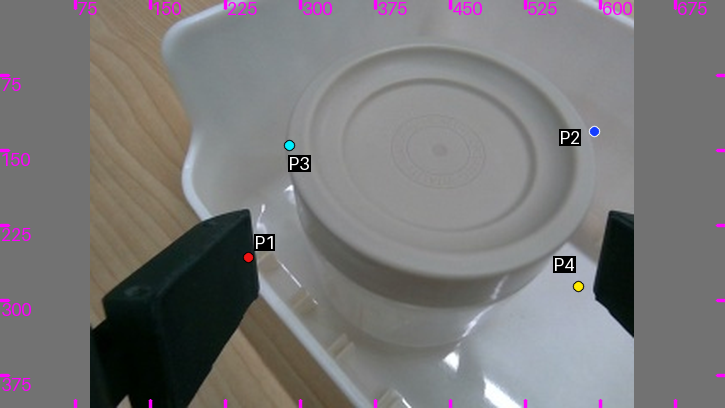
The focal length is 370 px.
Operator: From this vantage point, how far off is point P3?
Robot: Approximately 0.092 m.
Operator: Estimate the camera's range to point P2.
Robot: Approximately 0.148 m.
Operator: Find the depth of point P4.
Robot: Approximately 0.161 m.
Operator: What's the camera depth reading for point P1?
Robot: Approximately 0.087 m.
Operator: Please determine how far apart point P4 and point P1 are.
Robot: Approximately 0.147 m.
